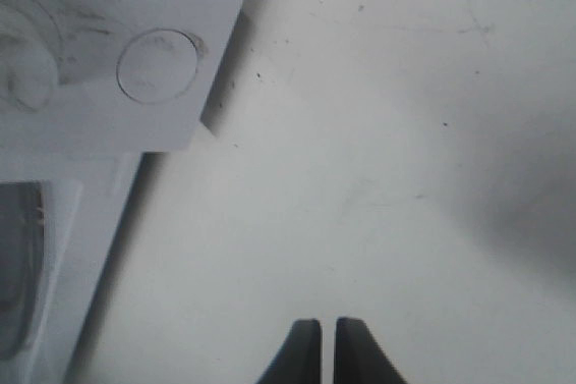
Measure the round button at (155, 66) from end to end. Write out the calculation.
Actual span: about 3.3 cm
Endpoints: (118, 66), (196, 66)
Span in pixels = 196 - 118 = 78 px
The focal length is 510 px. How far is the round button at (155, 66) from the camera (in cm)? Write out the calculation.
Distance = focal length * actual span / span in pixels = 510 * 3.3 / 78 = 21.6 cm
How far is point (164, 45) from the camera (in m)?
0.209
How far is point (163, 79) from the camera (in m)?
0.220
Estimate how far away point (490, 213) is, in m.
0.171
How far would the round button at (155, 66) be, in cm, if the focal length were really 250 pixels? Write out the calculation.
Distance = focal length * actual span / span in pixels = 250 * 3.3 / 78 = 10.6 cm
